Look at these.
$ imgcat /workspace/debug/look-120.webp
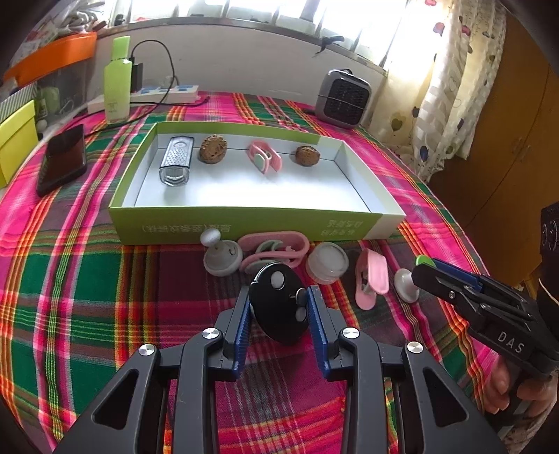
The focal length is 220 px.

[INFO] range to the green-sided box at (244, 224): 137 mm
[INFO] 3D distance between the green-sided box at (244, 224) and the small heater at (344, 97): 420 mm
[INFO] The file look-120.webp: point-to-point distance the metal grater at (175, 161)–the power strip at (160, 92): 305 mm
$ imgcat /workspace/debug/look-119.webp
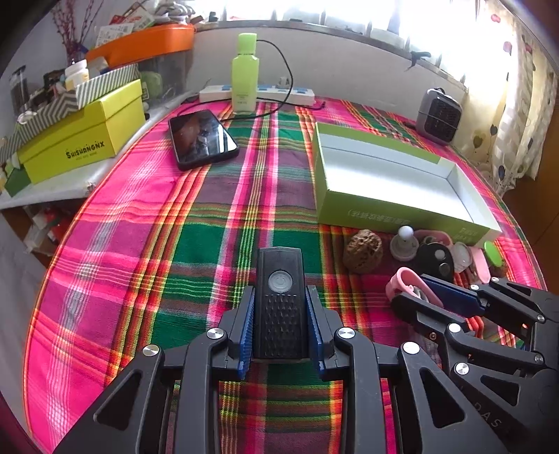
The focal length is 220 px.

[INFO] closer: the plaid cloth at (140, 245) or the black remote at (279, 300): the black remote
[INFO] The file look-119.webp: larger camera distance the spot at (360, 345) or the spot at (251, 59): the spot at (251, 59)
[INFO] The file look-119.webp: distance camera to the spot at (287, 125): 304 mm
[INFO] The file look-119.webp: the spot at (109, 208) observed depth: 173 mm
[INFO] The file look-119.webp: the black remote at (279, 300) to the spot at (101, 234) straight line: 178 mm
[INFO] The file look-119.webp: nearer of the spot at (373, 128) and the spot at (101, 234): the spot at (101, 234)
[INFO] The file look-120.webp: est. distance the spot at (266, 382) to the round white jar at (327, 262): 87 mm
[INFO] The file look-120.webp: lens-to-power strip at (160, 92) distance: 308 mm
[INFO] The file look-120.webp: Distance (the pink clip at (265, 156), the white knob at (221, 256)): 130 mm
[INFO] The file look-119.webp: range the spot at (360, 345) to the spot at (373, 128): 415 mm
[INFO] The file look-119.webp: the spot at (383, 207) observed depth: 154 mm
